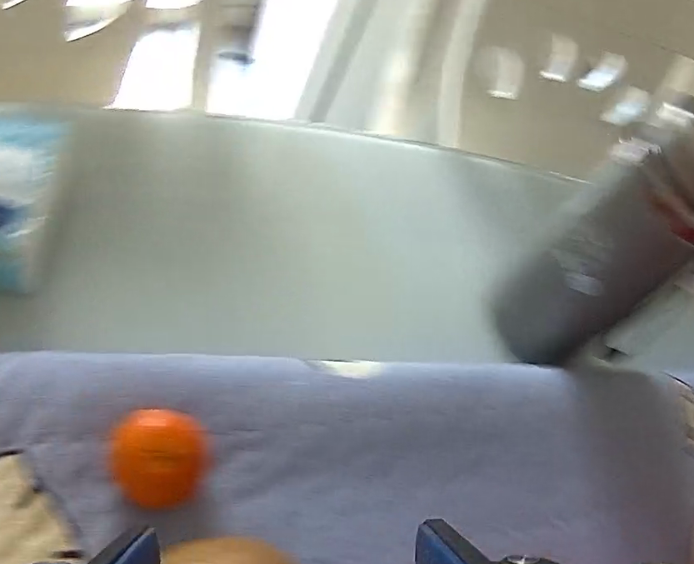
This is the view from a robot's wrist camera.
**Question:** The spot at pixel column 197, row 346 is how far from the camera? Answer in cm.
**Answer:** 32.3 cm

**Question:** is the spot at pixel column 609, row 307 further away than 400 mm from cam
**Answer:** no

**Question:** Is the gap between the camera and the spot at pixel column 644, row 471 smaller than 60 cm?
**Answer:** yes

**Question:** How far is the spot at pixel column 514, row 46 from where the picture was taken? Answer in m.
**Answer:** 0.525 m

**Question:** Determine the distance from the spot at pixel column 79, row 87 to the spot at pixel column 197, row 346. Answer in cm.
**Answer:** 26.0 cm

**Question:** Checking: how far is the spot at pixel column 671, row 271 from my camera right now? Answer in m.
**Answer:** 0.302 m

